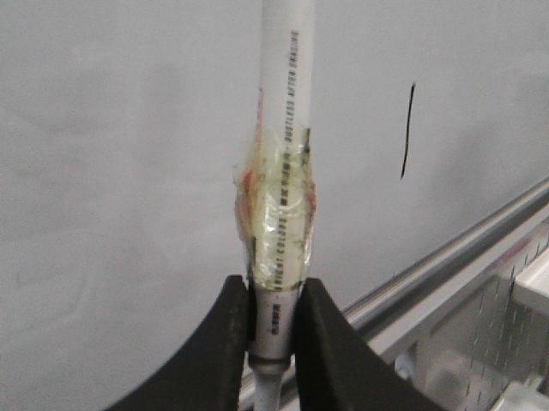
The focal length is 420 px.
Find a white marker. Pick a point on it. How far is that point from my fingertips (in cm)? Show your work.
Where the fingertips would meet: pixel (273, 308), depth ≈ 11.6 cm
White marker: pixel (286, 103), depth ≈ 10.7 cm
Forward = object depth − fingertip depth = 10.7 − 11.6 = -0.9 cm
Right of the fingertips ≈ 0.3 cm
Down from the fingertips ≈ -5.5 cm
Distance = √(forward² + right² + down²) = √((-0.9)² + 0.3² + (-5.5)²) = 5.6 cm
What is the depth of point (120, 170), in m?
0.147
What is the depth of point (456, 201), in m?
0.333
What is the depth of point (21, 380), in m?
0.142
